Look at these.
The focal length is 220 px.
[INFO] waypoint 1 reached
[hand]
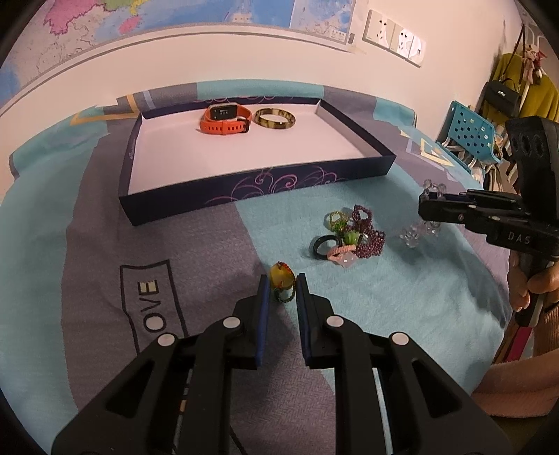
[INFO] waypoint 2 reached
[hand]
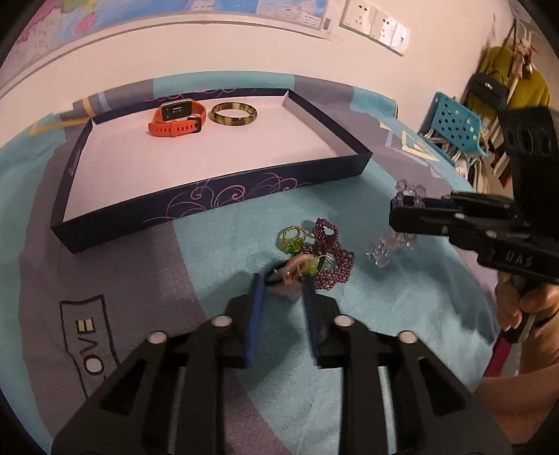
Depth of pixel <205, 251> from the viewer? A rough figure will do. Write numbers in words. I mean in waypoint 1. Fifteen centimetres
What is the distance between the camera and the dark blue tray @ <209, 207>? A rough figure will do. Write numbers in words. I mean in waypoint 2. Fifteen centimetres
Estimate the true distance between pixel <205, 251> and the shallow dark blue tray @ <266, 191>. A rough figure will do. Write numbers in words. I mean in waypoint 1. Eight centimetres
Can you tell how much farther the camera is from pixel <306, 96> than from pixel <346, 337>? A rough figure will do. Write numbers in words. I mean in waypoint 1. Thirty centimetres
